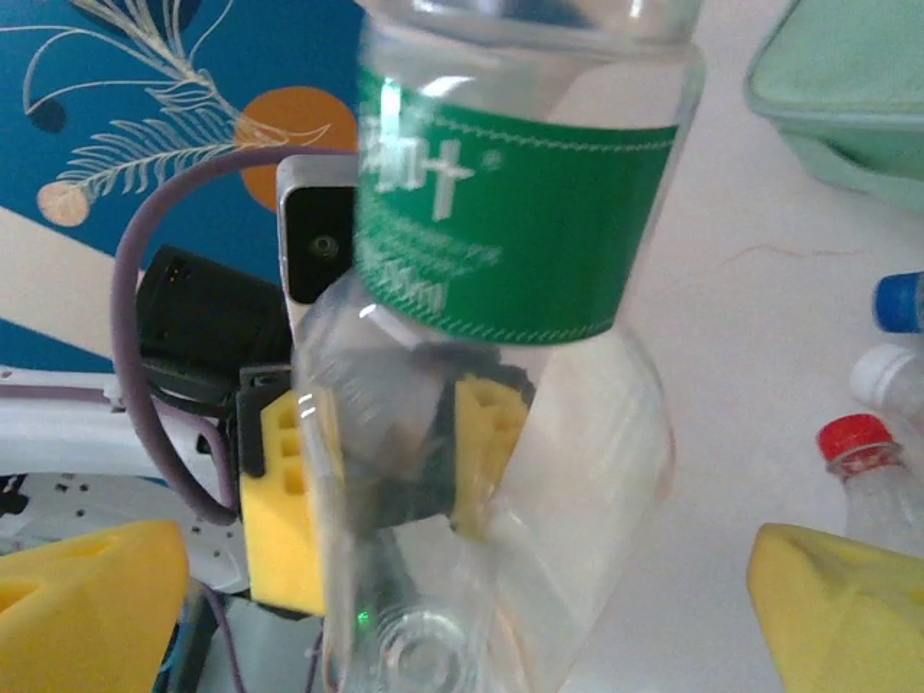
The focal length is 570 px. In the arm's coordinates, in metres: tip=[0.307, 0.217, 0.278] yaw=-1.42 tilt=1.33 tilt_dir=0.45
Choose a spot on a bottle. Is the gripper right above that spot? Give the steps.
Bottle: pixel (858, 446)
Going straight down, the gripper lands: right of the picture
Offset right in the picture ≈ 0.015 m (as if seen from straight overhead; perspective puts the point's pixel left of the landing spot)
Offset up in the picture ≈ 0.101 m
Picture right, in the arm's axes = (cos(yaw), sin(yaw)) = (cos(-1.42), sin(-1.42)) = (0.150, -0.989)
Picture up, in the arm's axes = (-sin(yaw), cos(yaw)) = (0.989, 0.150)
Move = offset right × picture right + offset up × picture up = 0.015 × (0.150, -0.989) + 0.101 × (0.989, 0.150) = (0.102, 0.000) m
Goal = tip + move = (0.307, 0.217) + (0.102, 0.000) = (0.409, 0.217) m
Distance to move = √(0.102² + 0.000²) = 0.102 m
Lined up (within 0.02 m)? 0.102 ≥ 0.02, so no
